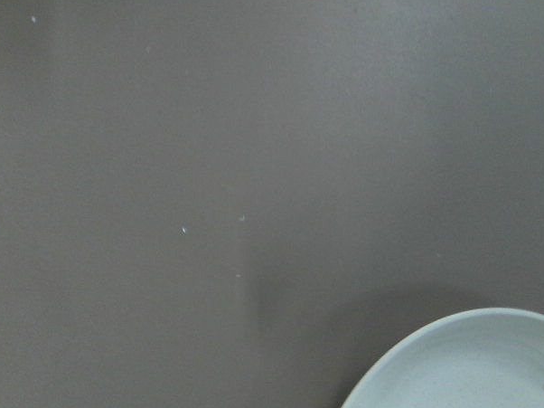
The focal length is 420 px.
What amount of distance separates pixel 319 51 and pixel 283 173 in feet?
0.264

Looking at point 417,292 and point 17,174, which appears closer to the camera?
point 17,174

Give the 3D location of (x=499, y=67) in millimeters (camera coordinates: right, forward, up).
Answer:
(150, 275, 90)

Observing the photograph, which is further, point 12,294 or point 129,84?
point 129,84

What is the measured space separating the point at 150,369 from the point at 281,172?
11.9cm

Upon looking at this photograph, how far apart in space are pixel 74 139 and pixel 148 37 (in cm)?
7.0

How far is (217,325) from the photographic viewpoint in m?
0.210

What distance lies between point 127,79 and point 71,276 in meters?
0.106

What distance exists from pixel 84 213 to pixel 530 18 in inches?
12.38

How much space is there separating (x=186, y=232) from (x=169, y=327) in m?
0.047

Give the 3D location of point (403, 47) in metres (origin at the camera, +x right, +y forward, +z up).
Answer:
(0.083, 0.264, 0.099)

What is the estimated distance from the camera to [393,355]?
0.671 feet

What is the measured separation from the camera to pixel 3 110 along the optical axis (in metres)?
0.212

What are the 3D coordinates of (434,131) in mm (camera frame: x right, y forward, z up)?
(99, 256, 44)

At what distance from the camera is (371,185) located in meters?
0.241

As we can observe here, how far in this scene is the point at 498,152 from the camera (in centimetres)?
26.2

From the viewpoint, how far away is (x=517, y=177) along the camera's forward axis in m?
0.260

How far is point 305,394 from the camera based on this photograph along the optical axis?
21.0 centimetres

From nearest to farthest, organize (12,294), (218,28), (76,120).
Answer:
(12,294)
(76,120)
(218,28)

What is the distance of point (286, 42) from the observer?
0.819ft

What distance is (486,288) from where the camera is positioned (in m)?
0.241

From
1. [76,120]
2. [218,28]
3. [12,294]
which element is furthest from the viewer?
[218,28]

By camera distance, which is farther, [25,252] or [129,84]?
[129,84]
